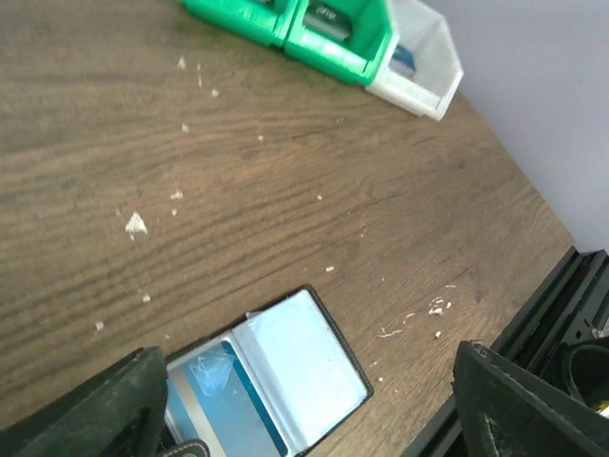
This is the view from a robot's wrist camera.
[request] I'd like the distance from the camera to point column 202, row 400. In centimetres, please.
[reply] approx. 23.8 centimetres
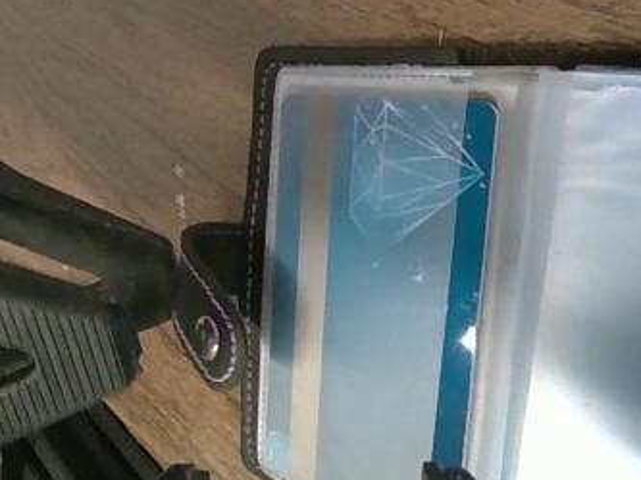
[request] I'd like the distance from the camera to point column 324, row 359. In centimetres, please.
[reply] approx. 16.0 centimetres
